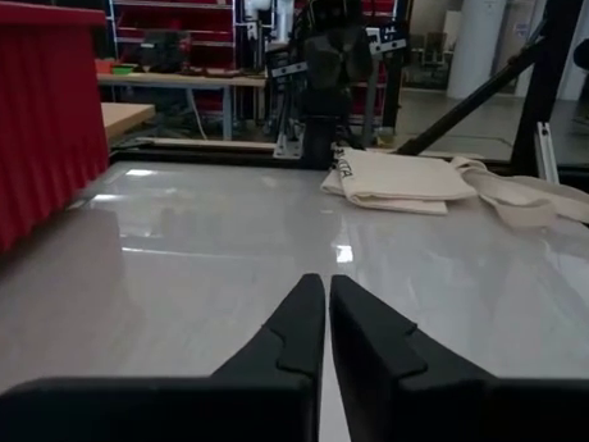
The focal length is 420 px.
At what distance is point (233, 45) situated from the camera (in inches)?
131.27

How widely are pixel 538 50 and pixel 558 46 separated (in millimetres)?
29

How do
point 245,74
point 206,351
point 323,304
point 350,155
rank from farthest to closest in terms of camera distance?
point 245,74
point 350,155
point 206,351
point 323,304

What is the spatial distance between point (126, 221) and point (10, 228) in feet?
0.44

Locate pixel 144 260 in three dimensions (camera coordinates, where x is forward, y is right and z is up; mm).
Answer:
(429, -156, -41)

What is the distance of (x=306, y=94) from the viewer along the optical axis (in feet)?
2.26

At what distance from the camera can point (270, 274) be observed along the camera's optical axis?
41.7 centimetres

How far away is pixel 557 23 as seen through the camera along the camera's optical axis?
634 mm

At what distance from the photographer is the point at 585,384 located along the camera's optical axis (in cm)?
3.6

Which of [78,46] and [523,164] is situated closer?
[78,46]

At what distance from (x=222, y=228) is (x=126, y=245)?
0.362 ft

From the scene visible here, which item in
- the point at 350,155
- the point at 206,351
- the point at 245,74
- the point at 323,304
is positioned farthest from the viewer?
the point at 245,74

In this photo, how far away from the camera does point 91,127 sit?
53.9 cm

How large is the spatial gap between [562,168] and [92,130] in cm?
80.8

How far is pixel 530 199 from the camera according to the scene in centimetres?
57.8

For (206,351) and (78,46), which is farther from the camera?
(78,46)

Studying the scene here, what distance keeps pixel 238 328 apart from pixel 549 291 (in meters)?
0.31

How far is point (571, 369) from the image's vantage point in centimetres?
31.2

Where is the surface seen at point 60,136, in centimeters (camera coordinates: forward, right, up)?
(46.9, -26.5, 9.6)

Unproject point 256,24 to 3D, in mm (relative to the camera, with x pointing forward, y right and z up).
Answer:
(2536, -232, 1198)

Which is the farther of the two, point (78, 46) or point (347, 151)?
point (347, 151)

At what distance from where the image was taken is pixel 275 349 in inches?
2.60

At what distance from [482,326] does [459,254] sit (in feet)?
0.43
